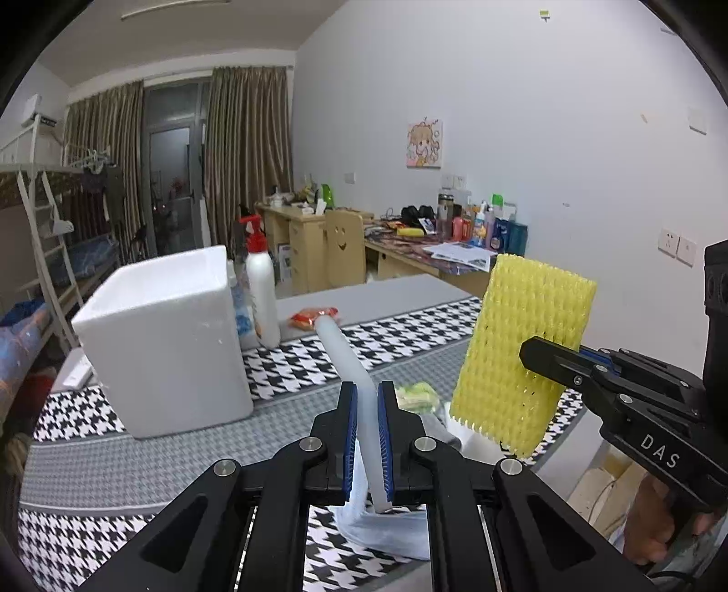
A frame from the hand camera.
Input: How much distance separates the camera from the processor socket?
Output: processor socket not visible
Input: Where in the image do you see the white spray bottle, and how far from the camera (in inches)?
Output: (262, 292), 14.6 inches
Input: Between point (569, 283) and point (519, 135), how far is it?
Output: 49.2 inches
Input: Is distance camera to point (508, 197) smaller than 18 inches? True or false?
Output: false
